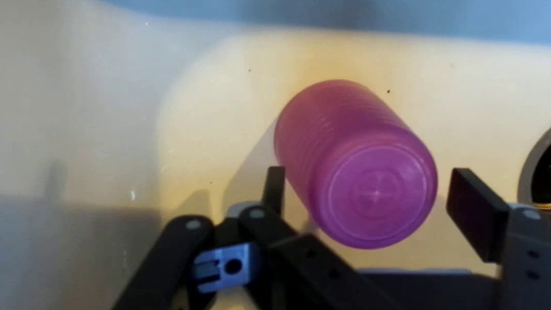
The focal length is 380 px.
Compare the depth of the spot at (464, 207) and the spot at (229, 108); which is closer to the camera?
spot at (464, 207)
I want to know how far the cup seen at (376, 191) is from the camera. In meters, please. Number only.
0.150
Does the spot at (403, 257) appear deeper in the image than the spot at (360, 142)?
yes
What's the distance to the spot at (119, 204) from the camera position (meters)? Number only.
0.247
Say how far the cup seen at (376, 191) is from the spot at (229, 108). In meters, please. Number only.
0.115
